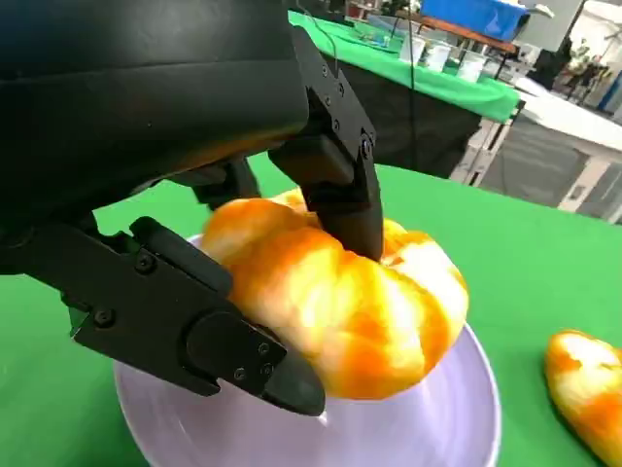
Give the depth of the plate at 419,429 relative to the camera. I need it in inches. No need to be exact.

About 8 inches from the camera.

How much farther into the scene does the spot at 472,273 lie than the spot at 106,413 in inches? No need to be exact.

It's 7 inches farther away.

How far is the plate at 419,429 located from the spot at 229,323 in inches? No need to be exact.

Straight line: 6 inches.

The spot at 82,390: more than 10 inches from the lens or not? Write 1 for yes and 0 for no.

0

